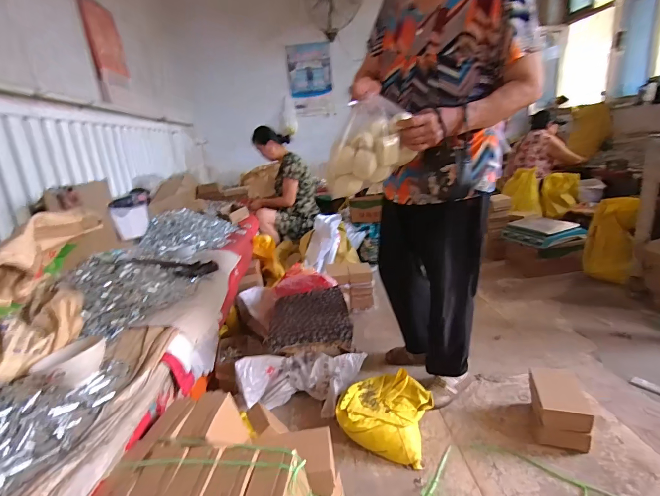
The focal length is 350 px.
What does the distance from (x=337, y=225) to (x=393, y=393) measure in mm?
1360

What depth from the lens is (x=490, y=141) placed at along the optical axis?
3.026ft

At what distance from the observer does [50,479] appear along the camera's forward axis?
0.554 meters

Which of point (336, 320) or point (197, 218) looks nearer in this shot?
point (336, 320)

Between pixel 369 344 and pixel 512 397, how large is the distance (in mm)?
614

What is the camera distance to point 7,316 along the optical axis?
87.5 centimetres

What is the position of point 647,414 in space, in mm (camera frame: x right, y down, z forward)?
(997, 521, 1110)

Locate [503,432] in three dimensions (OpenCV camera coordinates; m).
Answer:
(0.541, 0.572, 1.099)

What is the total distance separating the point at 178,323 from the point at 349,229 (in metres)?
1.701

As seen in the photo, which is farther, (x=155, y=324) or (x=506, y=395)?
(x=506, y=395)

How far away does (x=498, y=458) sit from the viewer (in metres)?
0.989

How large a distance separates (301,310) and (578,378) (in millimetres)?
1010

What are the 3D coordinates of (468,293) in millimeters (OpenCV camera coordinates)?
(430, 141, 1095)

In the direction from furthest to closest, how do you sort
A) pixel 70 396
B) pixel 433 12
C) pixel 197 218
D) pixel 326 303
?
pixel 197 218, pixel 326 303, pixel 433 12, pixel 70 396

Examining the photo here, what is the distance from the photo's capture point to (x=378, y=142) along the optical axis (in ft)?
2.741

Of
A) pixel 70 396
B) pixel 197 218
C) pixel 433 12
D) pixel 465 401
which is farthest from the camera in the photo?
pixel 197 218

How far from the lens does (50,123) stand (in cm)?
158.8

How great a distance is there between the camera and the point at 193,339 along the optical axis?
41.00 inches

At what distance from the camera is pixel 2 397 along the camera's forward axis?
77.4 cm

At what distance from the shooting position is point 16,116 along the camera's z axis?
4.542 feet

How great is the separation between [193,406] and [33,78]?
5.449 feet

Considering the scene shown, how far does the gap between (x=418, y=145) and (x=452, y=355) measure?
2.263 ft

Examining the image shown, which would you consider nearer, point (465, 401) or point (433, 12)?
point (433, 12)
